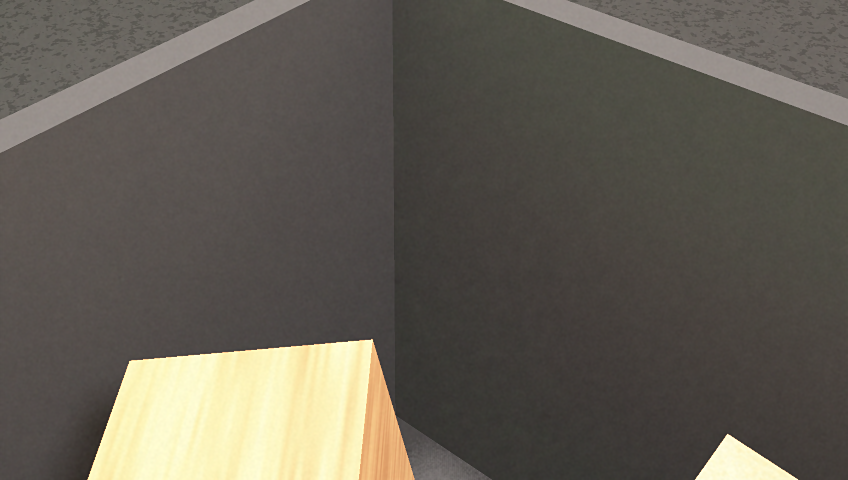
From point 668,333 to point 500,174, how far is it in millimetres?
55

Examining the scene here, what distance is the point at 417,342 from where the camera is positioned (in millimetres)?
289

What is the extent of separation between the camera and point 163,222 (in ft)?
0.625

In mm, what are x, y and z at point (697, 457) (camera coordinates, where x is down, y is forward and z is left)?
(55, 233, -69)

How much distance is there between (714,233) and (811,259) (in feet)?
0.066

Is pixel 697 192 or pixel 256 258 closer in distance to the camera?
pixel 697 192

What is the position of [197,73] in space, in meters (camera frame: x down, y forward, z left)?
(-0.033, 0.180, 0.044)

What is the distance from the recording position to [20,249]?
6.48 inches

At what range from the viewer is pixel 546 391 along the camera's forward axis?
25.9 cm

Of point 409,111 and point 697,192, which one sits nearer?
point 697,192

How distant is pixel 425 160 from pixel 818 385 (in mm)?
109

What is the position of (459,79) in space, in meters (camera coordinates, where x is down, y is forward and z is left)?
(-0.038, 0.219, -0.008)

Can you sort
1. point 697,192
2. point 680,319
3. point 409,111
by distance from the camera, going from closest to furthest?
point 697,192 < point 680,319 < point 409,111

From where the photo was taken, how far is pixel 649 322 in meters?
0.220

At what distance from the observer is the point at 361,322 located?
0.275m

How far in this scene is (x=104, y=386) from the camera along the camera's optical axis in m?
0.197

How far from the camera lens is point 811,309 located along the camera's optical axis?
188mm

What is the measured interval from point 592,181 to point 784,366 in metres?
0.058

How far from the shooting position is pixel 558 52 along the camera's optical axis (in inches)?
7.71

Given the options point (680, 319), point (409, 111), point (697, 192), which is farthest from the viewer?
point (409, 111)

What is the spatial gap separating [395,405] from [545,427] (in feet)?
0.222

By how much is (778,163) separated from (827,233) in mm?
17

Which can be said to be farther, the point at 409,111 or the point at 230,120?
the point at 409,111
